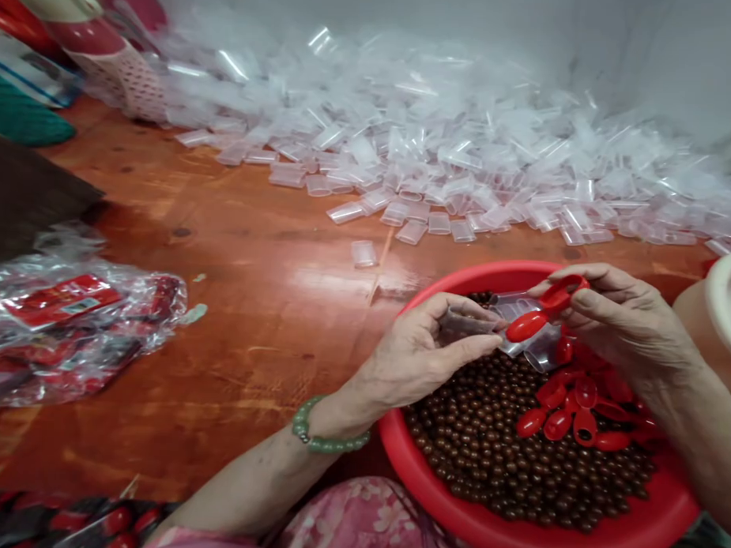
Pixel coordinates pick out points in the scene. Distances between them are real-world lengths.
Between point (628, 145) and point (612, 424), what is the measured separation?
2.084ft

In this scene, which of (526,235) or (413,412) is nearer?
(413,412)

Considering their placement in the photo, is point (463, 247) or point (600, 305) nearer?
point (600, 305)

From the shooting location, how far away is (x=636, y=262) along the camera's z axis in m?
0.36

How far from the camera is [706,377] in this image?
0.12 meters

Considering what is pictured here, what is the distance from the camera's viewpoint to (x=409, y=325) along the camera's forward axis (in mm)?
175

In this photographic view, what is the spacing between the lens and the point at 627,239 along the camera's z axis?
1.275 ft

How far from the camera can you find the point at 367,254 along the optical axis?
408 millimetres

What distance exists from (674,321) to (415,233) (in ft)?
1.13

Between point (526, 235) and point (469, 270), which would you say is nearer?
point (469, 270)

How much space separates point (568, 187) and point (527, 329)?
46.1 centimetres

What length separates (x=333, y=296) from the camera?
39.1cm

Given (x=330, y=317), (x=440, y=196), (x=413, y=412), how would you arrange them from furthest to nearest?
(x=440, y=196), (x=330, y=317), (x=413, y=412)

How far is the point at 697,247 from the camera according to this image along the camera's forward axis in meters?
0.36

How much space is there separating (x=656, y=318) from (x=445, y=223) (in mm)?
342

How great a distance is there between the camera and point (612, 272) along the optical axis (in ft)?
0.47

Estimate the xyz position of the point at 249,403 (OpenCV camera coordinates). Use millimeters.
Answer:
(-132, 203, 343)

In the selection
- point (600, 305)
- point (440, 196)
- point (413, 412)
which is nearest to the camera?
point (600, 305)

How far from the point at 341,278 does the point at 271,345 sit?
0.476 ft

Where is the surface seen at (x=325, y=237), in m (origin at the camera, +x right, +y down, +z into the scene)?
(-0.060, -0.078, 0.441)

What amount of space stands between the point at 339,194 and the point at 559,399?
50.3cm

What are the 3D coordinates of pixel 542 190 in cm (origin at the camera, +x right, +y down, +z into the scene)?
(32.3, -20.8, 41.3)

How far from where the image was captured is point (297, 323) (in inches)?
14.99
